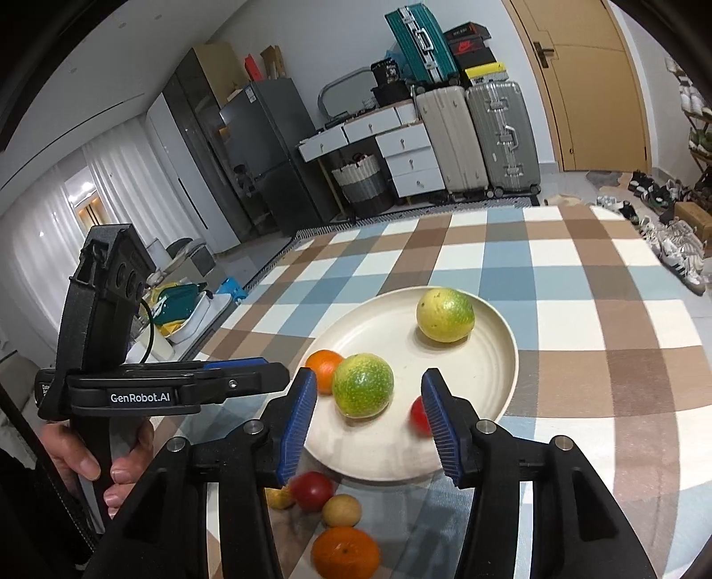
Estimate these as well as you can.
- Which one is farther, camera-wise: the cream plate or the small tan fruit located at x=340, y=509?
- The cream plate.
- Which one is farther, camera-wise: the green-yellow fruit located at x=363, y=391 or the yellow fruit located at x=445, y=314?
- The yellow fruit.
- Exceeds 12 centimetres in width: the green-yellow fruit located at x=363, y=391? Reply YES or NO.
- NO.
